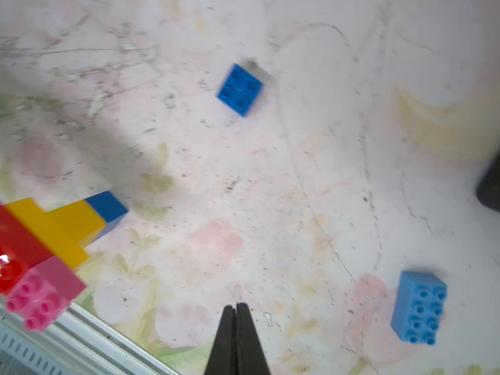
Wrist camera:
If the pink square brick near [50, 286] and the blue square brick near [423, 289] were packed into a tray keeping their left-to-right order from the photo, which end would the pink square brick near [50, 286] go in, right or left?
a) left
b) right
a
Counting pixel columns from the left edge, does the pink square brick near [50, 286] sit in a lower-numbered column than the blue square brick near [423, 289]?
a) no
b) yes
b
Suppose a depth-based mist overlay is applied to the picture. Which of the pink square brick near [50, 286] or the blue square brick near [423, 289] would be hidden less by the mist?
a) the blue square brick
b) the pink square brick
b
